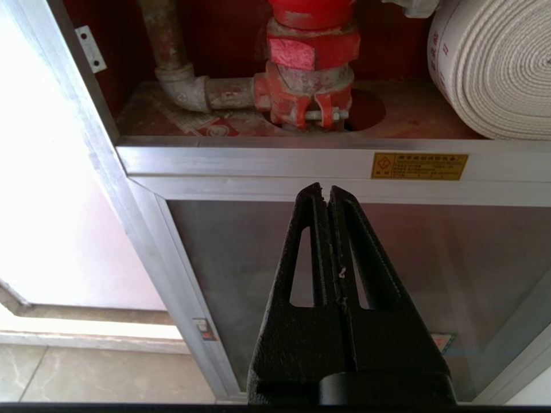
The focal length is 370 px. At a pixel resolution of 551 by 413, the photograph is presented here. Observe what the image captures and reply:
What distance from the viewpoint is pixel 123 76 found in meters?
0.425

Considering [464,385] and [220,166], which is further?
[464,385]

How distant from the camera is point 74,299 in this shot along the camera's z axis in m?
1.109

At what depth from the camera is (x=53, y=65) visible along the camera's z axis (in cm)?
32.9

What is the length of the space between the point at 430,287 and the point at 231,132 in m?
0.342

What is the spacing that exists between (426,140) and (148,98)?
0.322 metres

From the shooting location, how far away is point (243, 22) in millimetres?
427

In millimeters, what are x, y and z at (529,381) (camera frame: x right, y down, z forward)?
(495, 342, 695)

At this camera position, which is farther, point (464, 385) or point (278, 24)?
point (464, 385)

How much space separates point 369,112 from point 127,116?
0.892ft

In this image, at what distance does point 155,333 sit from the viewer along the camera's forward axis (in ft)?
3.773

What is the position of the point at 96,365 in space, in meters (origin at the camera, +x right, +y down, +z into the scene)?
(-0.570, 0.506, 1.210)

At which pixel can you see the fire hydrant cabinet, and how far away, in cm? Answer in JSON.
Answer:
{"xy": [281, 166], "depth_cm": 38.1}

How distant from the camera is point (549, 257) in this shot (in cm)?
43.9

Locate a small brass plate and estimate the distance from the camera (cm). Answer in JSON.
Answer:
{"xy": [419, 166], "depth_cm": 35.9}

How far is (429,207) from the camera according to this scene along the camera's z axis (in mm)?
401

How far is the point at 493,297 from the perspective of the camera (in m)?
0.511

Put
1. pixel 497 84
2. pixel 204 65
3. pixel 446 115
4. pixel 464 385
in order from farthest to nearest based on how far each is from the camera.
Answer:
1. pixel 464 385
2. pixel 204 65
3. pixel 446 115
4. pixel 497 84

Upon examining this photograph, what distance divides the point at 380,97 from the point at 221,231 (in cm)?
25.3
